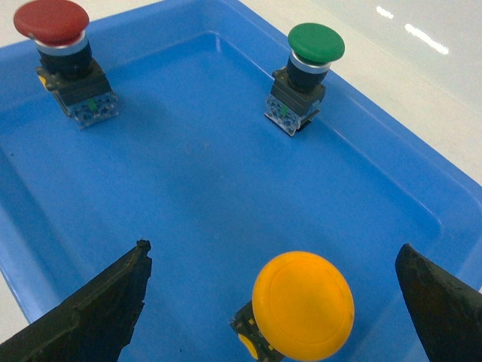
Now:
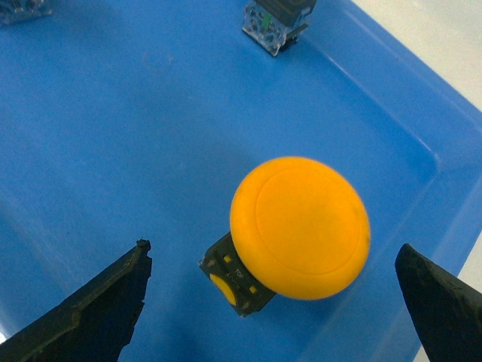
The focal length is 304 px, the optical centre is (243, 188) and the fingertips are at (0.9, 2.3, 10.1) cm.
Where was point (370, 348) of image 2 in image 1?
out of view
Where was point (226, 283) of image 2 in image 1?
[250, 342]
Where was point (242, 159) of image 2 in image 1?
[264, 228]
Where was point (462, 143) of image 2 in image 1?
[462, 211]
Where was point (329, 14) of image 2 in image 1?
[337, 100]
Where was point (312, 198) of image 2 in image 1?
[310, 285]
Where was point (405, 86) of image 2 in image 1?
[406, 160]
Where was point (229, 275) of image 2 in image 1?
[252, 335]
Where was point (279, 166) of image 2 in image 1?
[287, 260]
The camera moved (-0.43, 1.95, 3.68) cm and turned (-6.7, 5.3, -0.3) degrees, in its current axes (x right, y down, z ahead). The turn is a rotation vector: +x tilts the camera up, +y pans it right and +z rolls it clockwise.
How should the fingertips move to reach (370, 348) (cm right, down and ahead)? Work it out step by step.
Match in image 1: out of view, so can't triangulate
Estimated depth ≈ 11.6 cm
Right of the camera = (x - centre x) × depth / focal length = (370 - 243) × 11.6 / 304 = 4.8 cm
Down from the camera = (y - centre y) × depth / focal length = (348 - 188) × 11.6 / 304 = 6.1 cm
From the fingertips = (right, down, depth) - fingertips = (4.8, 6.1, 11.6) - (0.9, 2.3, 10.1) = (3.9, 3.8, 1.5) cm
Would closing now pinch that exact spot? no
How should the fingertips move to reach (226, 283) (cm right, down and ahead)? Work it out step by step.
Match in image 1: (250, 342)
Lens distortion: small
Corrected for the turn = (250, 342) rotated by (6.7, -5.3, 0.3) degrees = (221, 300)
Parallax in y = 300 - 283 = 17 px
Pixels from centre = 300 - 188 = 112 px
Depth = (focal length × move down - pixels from centre × move ahead) / parallax = (304 × 1.95 - 112 × 3.68) / 17 = (592.8 - 412.16) / 17 = 180.64 / 17 = 10.6 cm
Right of the camera = (x - centre x) × depth / focal length = (226 - 243) × 10.6 / 304 = -0.6 cm
Down from the camera = (y - centre y) × depth / focal length = (283 - 188) × 10.6 / 304 = 3.3 cm
From the fingertips = (right, down, depth) - fingertips = (-0.6, 3.3, 10.6) - (0.9, 2.3, 10.1) = (-1.5, 1.0, 0.5) cm
Would closing now pinch that exact spot? maybe
